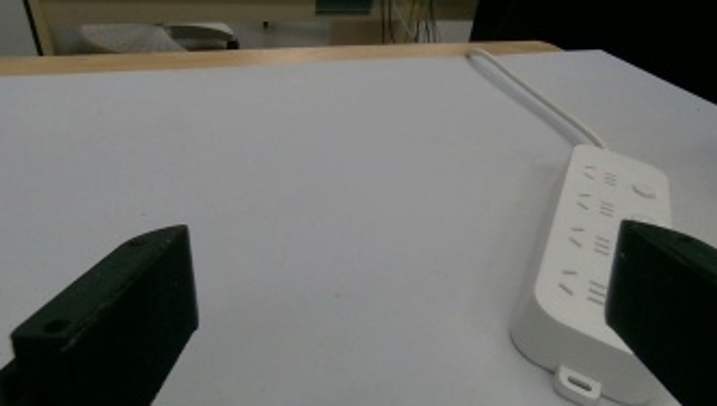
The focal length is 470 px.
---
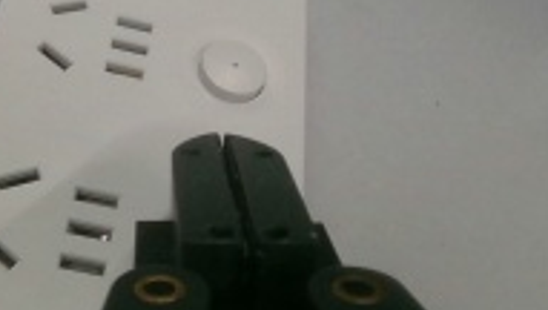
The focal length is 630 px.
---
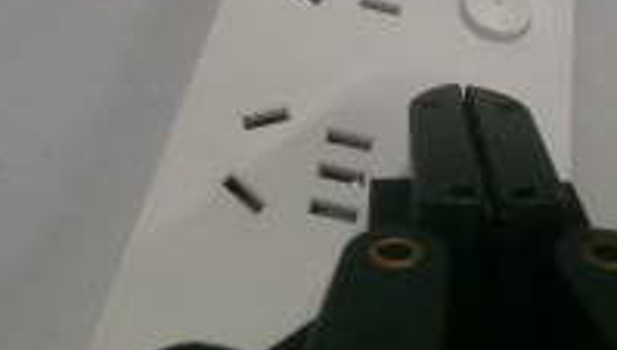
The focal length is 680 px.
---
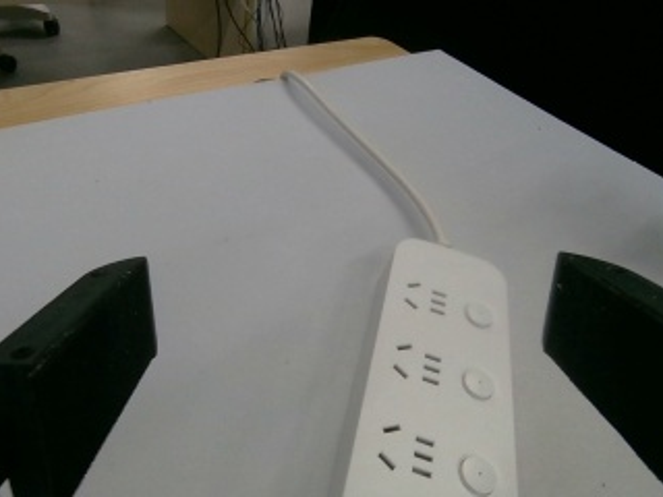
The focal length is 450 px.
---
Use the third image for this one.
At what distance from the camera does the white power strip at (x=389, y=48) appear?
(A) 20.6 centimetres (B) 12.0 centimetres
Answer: (B) 12.0 centimetres
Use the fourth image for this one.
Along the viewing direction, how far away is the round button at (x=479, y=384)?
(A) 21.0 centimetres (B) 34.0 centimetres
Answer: (A) 21.0 centimetres
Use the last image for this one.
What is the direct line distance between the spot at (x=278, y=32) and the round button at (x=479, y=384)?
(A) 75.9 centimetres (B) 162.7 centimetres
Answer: (B) 162.7 centimetres
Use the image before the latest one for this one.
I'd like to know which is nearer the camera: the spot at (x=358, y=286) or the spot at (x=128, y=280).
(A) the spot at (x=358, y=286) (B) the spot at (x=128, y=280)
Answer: (A) the spot at (x=358, y=286)
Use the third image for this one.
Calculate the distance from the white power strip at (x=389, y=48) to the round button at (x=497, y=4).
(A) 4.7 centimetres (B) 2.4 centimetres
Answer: (B) 2.4 centimetres
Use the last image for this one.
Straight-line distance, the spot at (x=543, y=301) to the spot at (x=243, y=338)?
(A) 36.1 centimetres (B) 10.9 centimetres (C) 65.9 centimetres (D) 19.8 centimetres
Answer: (D) 19.8 centimetres
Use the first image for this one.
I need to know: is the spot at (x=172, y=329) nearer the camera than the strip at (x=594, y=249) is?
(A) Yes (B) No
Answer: (A) Yes
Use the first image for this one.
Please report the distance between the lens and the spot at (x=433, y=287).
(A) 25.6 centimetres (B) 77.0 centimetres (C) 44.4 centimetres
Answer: (A) 25.6 centimetres
